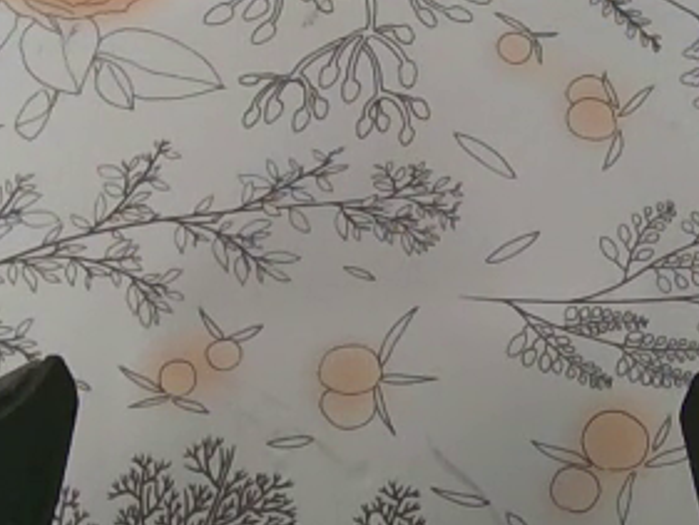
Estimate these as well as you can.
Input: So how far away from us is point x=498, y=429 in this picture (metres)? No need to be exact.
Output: Seen from the camera, point x=498, y=429 lies at a depth of 0.17 metres.
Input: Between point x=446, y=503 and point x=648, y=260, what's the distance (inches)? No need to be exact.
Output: The distance from point x=446, y=503 to point x=648, y=260 is 2 inches.
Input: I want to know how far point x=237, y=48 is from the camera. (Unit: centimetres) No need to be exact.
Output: Looking through the camera, point x=237, y=48 is about 19 centimetres away.
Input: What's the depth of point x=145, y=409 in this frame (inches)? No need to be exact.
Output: From where the picture was taken, point x=145, y=409 is about 7 inches away.
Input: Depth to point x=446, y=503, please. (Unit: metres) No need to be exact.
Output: The distance between the lens and point x=446, y=503 is 0.17 metres.
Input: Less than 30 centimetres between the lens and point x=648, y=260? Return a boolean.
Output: True
